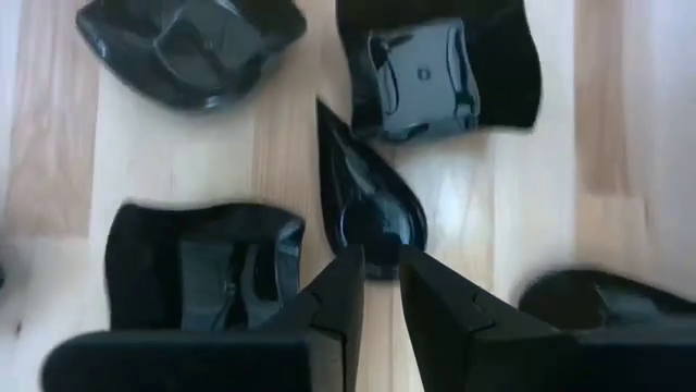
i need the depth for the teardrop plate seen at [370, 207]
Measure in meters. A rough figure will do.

Around 0.18 m.

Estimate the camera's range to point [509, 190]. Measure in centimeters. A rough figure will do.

Around 19 cm.

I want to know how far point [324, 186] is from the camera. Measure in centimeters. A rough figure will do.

Around 18 cm.

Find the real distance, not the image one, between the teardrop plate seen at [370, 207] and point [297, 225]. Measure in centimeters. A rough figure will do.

Around 4 cm.

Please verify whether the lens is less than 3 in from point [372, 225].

Nope.

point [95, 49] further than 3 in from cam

Yep.

